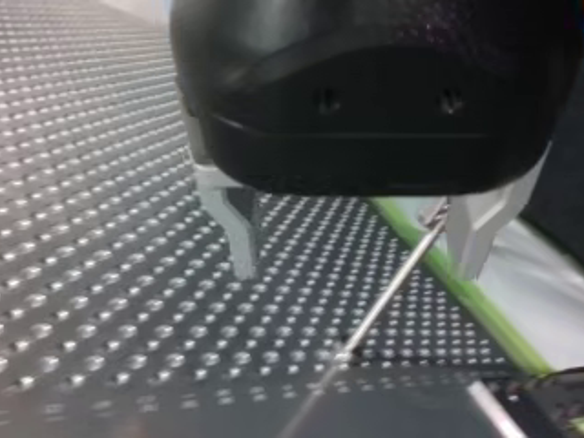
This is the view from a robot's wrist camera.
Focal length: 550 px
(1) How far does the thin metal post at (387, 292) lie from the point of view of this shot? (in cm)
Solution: 32.9 cm.
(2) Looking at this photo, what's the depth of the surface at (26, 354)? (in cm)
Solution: 24.1 cm.
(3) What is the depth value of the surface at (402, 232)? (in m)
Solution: 0.587 m.
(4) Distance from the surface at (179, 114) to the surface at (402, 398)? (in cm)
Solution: 36.2 cm.
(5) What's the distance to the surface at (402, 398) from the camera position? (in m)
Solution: 0.342 m.
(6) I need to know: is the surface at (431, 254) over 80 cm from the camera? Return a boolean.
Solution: False
